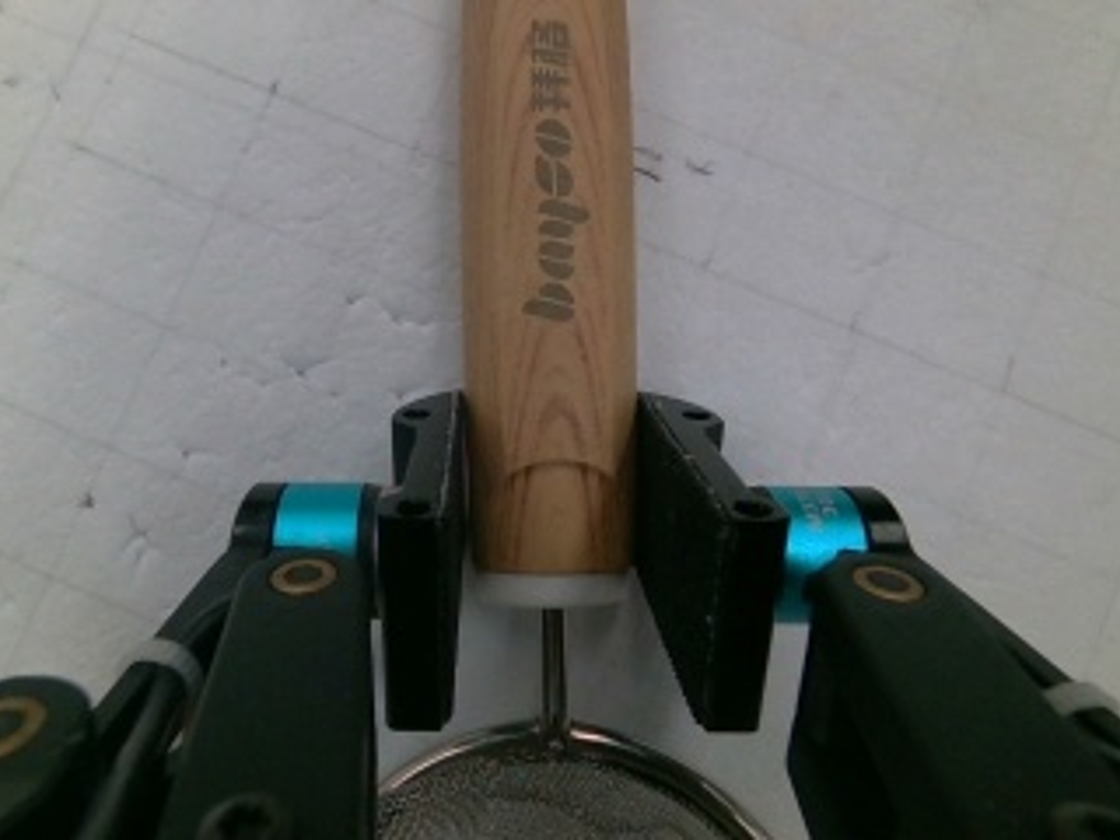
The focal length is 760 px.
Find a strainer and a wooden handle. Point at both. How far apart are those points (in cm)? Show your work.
Strainer: pixel (551, 778), depth ≈ 9.2 cm
Wooden handle: pixel (544, 85), depth ≈ 8.6 cm
Gap in the image plane ≈ 8.2 cm
Depth gap = 9.2 − 8.6 = 0.6 cm
Straight-line distance = √(gap in the image plane² + depth gap²) = √(8.2² + 0.6²) = 8.2 cm
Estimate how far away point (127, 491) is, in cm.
11.1
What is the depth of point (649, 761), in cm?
9.6
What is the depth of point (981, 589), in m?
0.11
